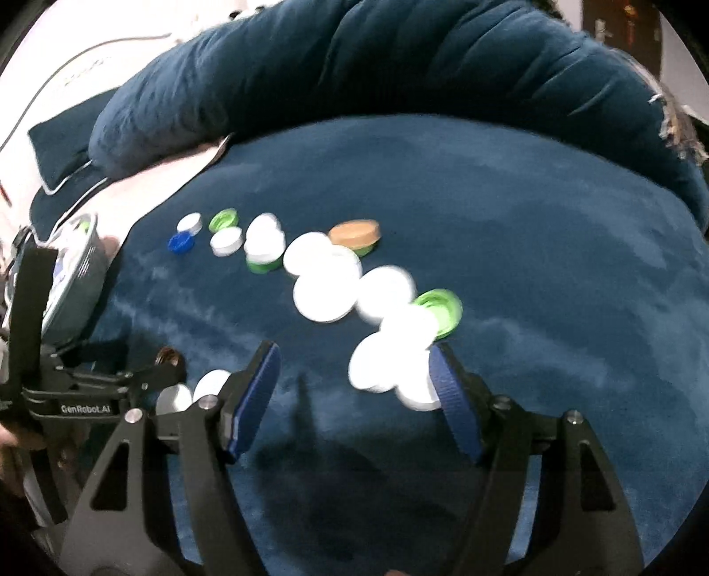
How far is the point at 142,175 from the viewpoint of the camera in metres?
0.503

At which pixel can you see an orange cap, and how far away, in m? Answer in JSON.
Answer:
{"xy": [355, 233], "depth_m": 0.200}

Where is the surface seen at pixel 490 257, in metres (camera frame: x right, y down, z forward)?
(0.114, -0.020, 0.198)

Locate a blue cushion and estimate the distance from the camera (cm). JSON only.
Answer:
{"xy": [355, 67], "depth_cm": 33.7}

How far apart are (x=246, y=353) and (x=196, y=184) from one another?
352 mm

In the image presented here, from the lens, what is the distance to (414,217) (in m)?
0.241

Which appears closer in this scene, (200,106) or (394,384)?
(394,384)

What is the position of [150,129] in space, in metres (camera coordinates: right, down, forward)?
(-0.447, -0.342, 0.418)

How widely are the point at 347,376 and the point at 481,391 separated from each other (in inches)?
3.45

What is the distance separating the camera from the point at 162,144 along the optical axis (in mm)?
465

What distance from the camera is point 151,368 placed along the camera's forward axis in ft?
0.469

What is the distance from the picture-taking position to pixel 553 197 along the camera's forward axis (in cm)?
23.9

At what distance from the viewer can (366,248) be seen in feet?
0.678

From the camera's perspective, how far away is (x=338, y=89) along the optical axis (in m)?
0.381

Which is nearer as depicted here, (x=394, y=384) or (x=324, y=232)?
(x=394, y=384)

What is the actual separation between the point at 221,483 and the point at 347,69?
490 millimetres

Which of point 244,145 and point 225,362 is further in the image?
point 244,145

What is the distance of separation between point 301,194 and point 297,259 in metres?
0.123

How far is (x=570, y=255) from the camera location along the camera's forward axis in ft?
0.609
